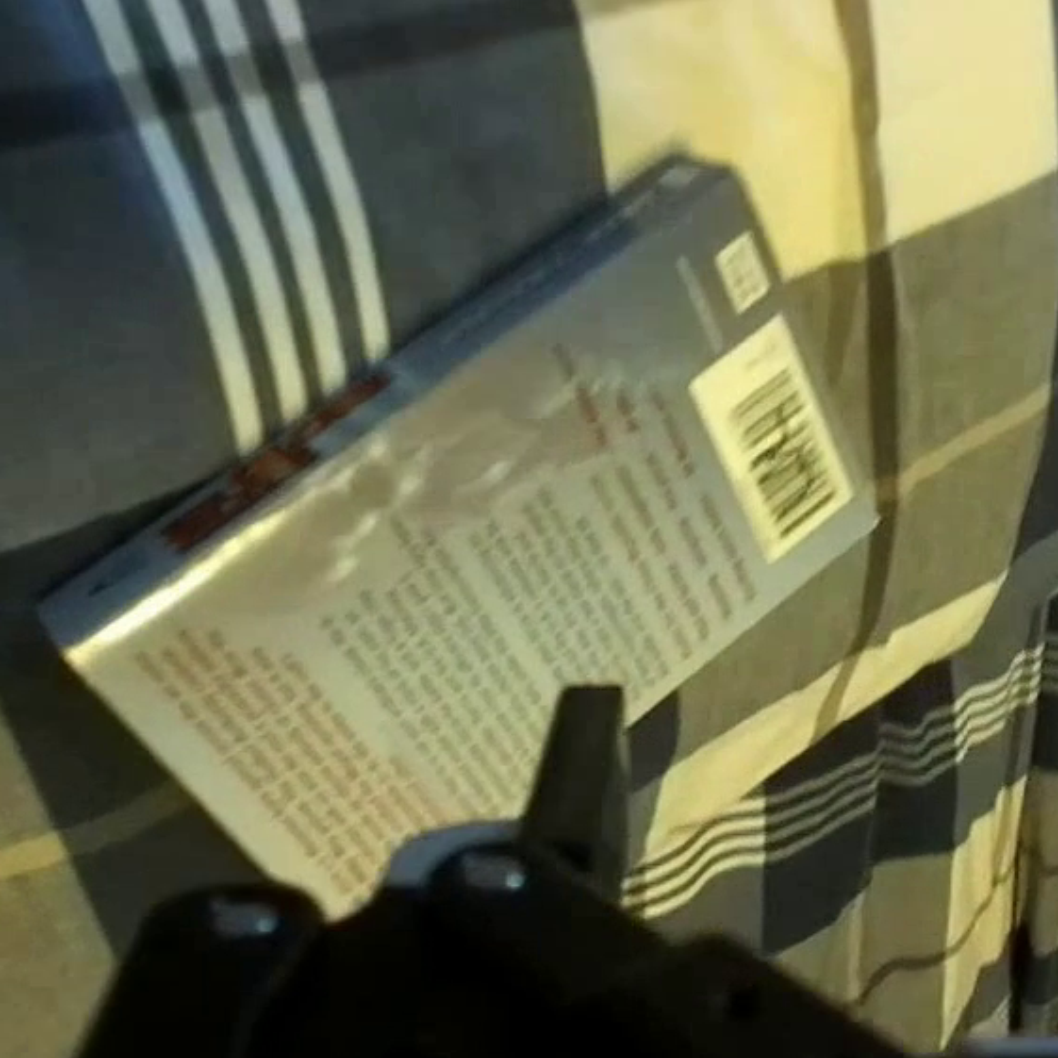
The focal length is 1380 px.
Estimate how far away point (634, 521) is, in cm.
34.8
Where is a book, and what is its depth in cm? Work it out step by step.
Pixel: (459, 549)
Endpoints: (174, 776), (795, 336)
Apparent span = sqrt((795 - 174)^2 + (776 - 336)^2) = 761 px
Actual span ≈ 18.2 cm
Distance = focal length * actual span / apparent span = 1380 * 18.2 / 761 = 33.0 cm
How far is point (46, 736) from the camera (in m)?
0.291
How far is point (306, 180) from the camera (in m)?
0.270
